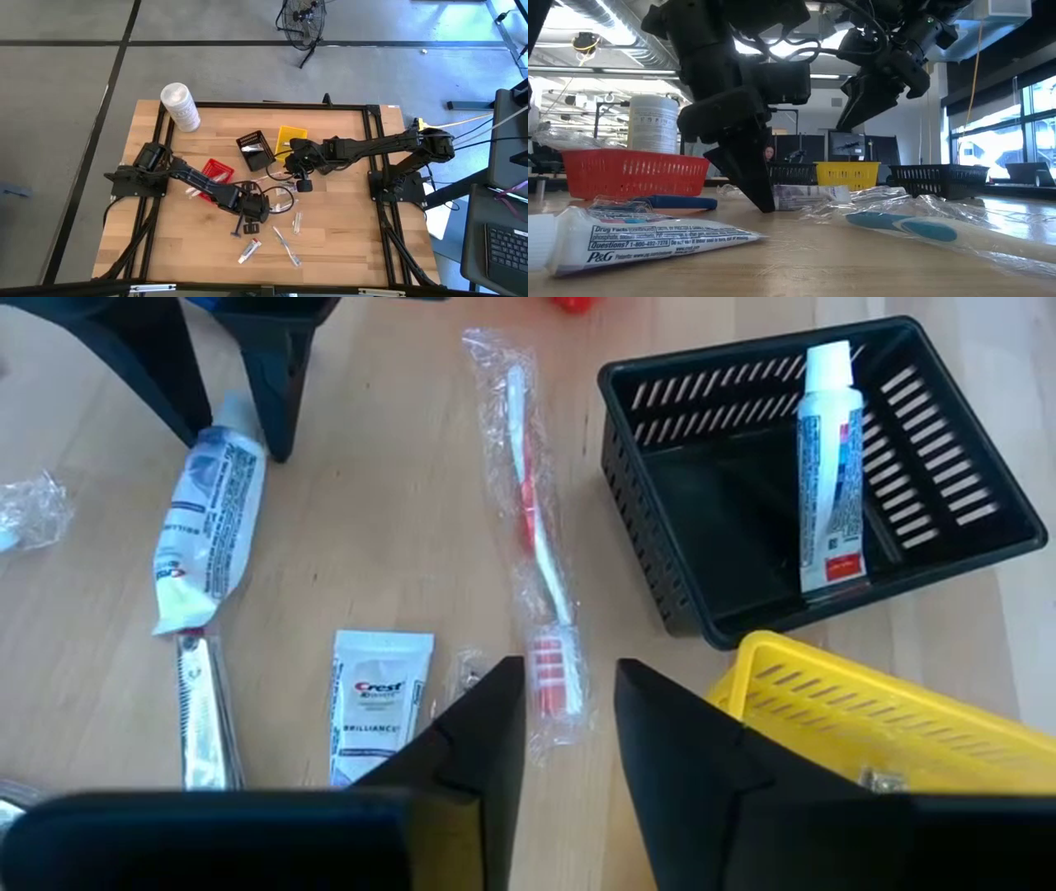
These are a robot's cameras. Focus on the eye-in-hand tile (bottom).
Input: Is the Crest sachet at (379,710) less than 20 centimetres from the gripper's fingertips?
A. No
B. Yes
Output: B
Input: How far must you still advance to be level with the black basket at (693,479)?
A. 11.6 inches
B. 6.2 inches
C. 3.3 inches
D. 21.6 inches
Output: B
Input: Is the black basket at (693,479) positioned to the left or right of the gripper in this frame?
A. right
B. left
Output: A
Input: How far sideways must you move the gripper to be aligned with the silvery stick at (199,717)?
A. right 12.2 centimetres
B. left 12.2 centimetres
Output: B
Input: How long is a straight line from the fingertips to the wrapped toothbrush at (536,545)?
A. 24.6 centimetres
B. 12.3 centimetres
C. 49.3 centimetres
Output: B
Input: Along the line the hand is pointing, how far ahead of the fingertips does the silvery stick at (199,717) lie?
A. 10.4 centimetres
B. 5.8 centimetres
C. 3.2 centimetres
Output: B
